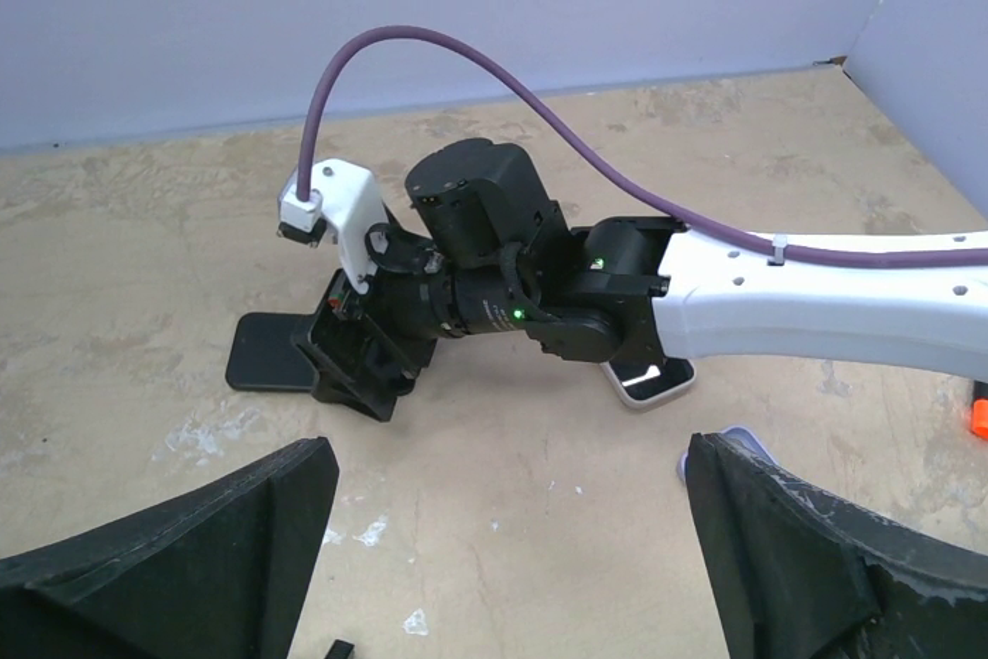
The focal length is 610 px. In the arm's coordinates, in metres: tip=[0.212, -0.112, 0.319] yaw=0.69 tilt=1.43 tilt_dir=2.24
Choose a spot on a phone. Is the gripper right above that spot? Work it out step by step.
Phone: pixel (649, 385)
Going straight down, the gripper lands at: (466, 643)
Gap right in the image ~ 0.143 m
Gap up in the image ~ 0.203 m
Image right, in the arm's axes = (cos(yaw), sin(yaw)) = (cos(0.69), sin(0.69)) = (0.771, 0.637)
Image up, in the arm's axes = (-sin(yaw), cos(yaw)) = (-0.637, 0.771)
Move = gap right * image right + gap up * image up = 0.143 * (0.771, 0.637) + 0.203 * (-0.637, 0.771) = (-0.019, 0.248) m
Goal = tip + move = (0.212, -0.112) + (-0.019, 0.248) = (0.193, 0.136) m
Distance to move = sqrt((-0.019)**2 + 0.248**2) = 0.249 m
Lined up (within 0.02 m)? 0.249 >= 0.02, so no
